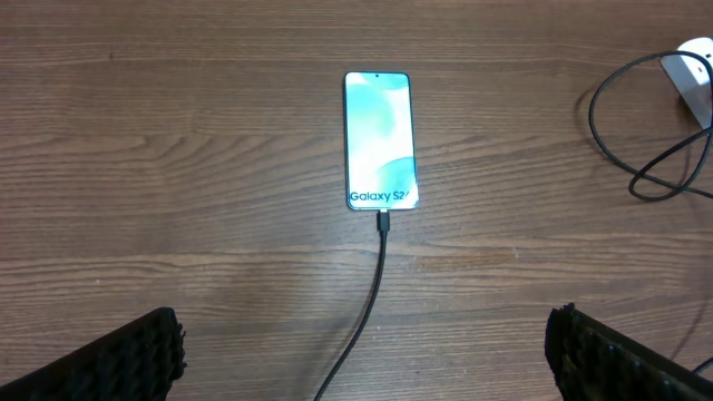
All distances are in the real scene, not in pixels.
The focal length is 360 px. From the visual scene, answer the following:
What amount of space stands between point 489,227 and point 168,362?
0.36 meters

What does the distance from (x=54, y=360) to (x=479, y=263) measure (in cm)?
41.8

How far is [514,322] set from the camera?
382mm

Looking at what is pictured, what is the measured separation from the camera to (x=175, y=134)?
1.242 ft

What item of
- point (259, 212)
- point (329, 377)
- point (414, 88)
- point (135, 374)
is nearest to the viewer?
point (135, 374)

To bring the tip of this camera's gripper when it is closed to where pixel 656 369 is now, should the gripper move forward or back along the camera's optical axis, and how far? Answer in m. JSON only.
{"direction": "back", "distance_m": 0.032}

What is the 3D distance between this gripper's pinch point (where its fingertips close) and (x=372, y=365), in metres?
0.29

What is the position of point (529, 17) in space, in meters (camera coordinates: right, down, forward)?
(0.223, -0.239, 0.465)

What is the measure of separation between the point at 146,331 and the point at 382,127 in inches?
13.55

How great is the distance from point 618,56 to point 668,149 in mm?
136

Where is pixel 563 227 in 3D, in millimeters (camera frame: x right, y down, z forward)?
(234, 30, 410)

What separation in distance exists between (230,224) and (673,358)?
49.9cm

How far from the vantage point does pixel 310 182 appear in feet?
1.26

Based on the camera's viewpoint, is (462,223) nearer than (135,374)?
No

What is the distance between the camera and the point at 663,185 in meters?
0.44

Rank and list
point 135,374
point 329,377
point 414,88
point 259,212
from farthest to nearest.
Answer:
point 414,88 > point 259,212 > point 329,377 > point 135,374

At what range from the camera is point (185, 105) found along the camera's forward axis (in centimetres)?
38.6

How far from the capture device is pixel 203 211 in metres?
0.37

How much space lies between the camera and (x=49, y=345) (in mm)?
325

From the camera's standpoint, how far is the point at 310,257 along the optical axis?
370 mm

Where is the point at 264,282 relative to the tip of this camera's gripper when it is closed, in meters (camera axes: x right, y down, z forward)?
(-0.091, 0.047, 0.264)

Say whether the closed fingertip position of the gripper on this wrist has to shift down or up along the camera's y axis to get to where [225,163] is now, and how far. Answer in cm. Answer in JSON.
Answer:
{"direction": "up", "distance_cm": 7.4}

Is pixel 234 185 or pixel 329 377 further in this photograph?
pixel 234 185

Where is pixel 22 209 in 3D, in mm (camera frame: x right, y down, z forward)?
(-323, 8, 345)

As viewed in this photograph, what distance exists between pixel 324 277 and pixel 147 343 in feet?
0.95

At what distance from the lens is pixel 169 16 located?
0.41 metres

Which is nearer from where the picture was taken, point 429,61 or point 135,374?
point 135,374
